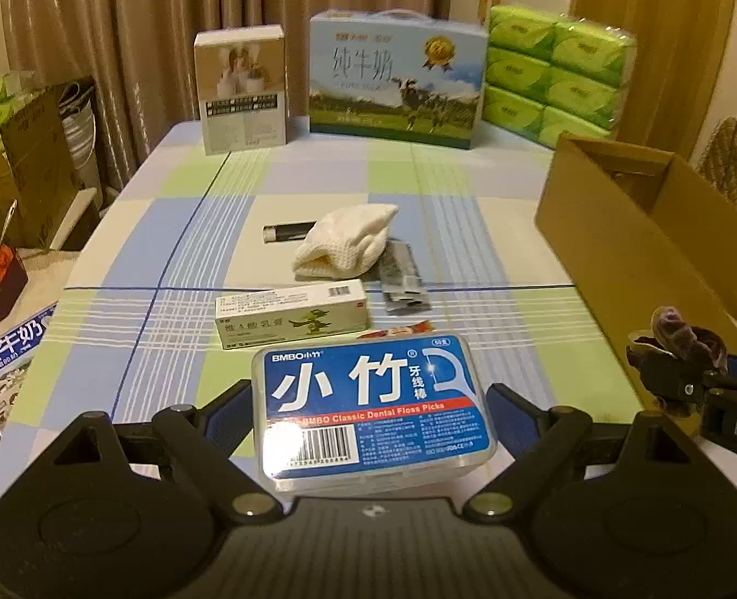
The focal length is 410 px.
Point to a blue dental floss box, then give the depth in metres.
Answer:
(373, 406), 0.134 metres

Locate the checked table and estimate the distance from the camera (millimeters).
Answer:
[439,183], 553 millimeters

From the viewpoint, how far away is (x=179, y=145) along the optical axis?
0.613 meters

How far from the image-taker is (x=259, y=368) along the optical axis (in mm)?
140

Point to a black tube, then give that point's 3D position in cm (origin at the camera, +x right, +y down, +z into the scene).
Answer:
[289,230], at (-8.8, -7.6, 44.4)

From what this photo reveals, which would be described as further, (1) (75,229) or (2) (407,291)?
(1) (75,229)

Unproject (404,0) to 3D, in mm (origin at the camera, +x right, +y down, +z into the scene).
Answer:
(130, -1095, 1193)

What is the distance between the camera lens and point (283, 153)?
0.599 m

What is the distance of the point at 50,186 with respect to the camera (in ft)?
3.054

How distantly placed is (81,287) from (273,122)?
37.8cm

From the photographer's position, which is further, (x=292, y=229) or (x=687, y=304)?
(x=292, y=229)

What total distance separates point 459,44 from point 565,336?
449 millimetres

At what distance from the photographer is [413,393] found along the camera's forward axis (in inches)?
5.43

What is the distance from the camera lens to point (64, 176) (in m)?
1.027

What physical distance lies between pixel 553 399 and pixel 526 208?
0.996 feet

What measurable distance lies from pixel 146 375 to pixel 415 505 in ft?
1.053

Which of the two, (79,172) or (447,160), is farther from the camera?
(79,172)

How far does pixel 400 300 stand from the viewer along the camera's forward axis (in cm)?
38.1

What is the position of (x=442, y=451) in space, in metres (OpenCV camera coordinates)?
(0.024, 0.050, 0.125)

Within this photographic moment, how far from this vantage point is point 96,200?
4.320 ft
